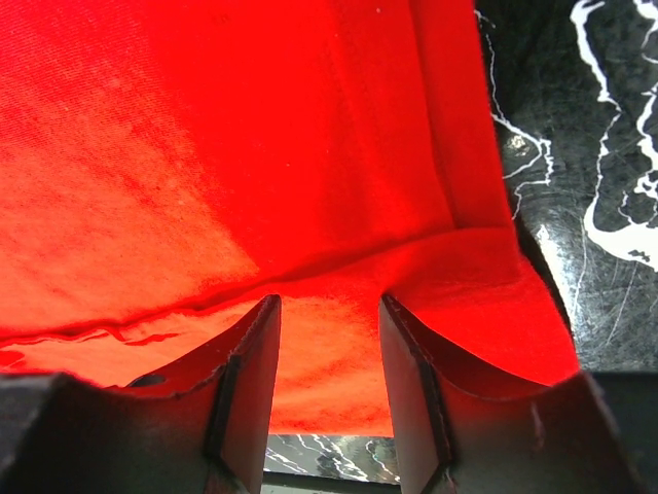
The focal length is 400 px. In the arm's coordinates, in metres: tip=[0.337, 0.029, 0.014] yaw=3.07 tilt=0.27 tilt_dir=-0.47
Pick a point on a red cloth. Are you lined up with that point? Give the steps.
Red cloth: at (209, 154)
Going straight down, the gripper lands at: (329, 301)
Offset right in the image ≈ -0.035 m
Offset up in the image ≈ 0.057 m
Image right, in the arm's axes = (cos(yaw), sin(yaw)) = (cos(3.07), sin(3.07)) = (-0.997, 0.072)
Image up, in the arm's axes = (-sin(yaw), cos(yaw)) = (-0.072, -0.997)
Move = offset right · image right + offset up · image up = -0.035 · (-0.997, 0.072) + 0.057 · (-0.072, -0.997) = (0.031, -0.059) m
Goal = tip + move = (0.337, 0.029) + (0.031, -0.059) = (0.368, -0.030) m
Length of the move = √(0.031² + (-0.059)²) = 0.067 m
Lined up (within 0.02 m)? 0.067 ≥ 0.02, so no
